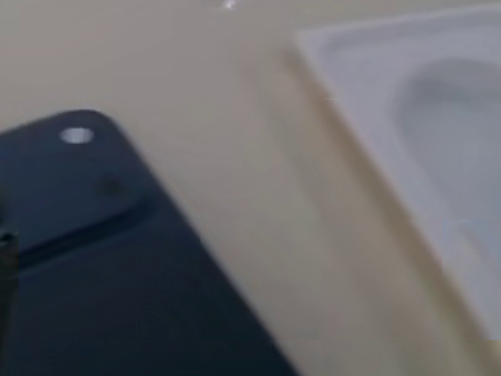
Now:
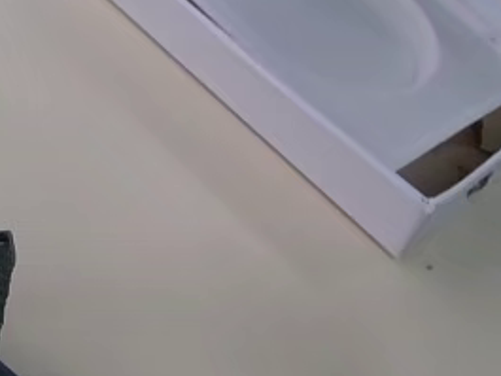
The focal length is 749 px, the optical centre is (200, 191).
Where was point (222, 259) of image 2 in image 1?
out of view
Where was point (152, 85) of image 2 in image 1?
out of view
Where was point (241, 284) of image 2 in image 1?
out of view
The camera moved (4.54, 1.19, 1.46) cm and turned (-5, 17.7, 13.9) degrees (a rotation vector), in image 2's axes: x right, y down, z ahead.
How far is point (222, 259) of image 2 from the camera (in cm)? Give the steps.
In image 1: out of view, so can't triangulate
Estimated depth ≈ 18.5 cm
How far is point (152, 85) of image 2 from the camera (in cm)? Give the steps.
In image 1: out of view, so can't triangulate
Estimated depth ≈ 21.5 cm
